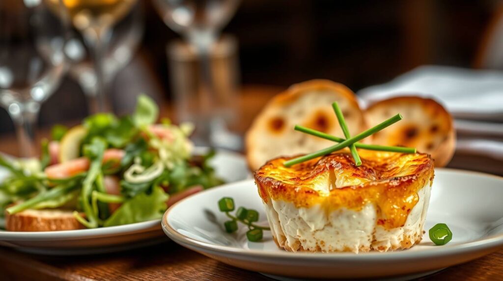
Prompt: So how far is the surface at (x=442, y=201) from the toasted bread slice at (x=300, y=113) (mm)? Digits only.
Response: 124

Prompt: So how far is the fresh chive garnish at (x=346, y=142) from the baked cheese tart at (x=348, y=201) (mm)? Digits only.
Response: 53

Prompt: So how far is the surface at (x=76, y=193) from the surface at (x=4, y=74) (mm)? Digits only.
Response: 110

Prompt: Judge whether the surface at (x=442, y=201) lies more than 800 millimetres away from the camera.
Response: nope

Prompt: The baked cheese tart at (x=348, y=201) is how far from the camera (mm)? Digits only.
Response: 386

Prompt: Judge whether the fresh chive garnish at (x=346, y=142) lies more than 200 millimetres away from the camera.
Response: yep

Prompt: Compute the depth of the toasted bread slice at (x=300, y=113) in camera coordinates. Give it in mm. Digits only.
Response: 557

